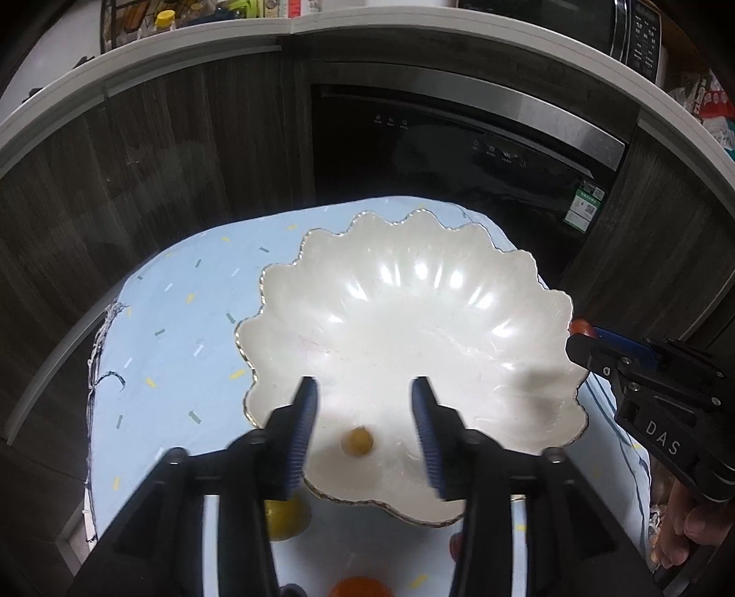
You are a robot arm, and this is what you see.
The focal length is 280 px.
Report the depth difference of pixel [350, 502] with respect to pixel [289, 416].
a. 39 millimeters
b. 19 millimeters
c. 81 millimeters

a.

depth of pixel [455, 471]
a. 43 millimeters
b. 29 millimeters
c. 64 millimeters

c.

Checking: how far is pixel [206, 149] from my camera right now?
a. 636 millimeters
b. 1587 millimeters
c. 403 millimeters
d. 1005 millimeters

c.

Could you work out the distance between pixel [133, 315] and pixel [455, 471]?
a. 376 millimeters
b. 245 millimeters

a.

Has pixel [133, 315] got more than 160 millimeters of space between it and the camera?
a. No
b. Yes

b.

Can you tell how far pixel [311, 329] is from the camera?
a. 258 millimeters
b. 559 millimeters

a.

